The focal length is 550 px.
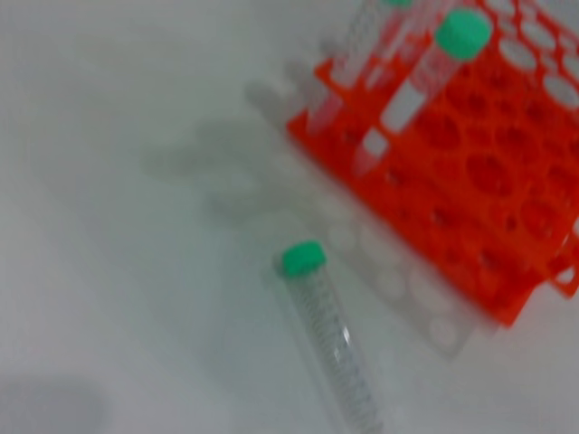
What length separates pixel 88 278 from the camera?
0.241 m

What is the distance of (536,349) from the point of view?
302 mm

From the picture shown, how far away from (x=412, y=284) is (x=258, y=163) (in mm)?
106

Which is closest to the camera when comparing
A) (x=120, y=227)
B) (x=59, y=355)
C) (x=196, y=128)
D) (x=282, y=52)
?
(x=59, y=355)

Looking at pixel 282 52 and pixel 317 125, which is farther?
pixel 282 52

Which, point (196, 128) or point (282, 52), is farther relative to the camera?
point (282, 52)

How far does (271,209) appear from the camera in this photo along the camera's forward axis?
29.1 cm

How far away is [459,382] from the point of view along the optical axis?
27.7cm

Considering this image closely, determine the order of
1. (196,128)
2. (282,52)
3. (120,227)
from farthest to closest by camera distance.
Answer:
(282,52)
(196,128)
(120,227)

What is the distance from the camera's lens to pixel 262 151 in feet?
1.014

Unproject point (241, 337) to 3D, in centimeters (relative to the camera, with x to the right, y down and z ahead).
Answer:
(-1.9, 5.4, 25.0)

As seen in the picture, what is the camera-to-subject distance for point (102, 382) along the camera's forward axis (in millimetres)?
222

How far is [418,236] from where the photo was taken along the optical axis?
0.304 metres

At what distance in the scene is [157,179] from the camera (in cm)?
27.8

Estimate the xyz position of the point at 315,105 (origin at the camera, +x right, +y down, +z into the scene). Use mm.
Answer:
(17, -62, 300)

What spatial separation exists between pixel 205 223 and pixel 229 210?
15 millimetres

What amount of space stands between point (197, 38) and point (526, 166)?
0.203m

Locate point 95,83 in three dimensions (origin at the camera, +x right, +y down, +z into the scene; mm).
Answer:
(-100, -72, 295)

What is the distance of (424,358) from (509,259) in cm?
7.9

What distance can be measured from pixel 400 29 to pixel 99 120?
16.0 cm

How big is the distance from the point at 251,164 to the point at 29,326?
0.137m

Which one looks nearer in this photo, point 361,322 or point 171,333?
point 171,333

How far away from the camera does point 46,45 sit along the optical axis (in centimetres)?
29.6
